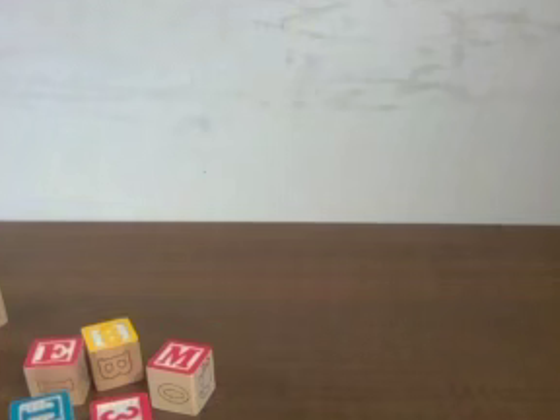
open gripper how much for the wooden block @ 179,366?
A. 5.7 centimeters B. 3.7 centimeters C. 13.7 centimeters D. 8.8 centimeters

B

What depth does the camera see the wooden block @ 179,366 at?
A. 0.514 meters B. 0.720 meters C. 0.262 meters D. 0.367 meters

D

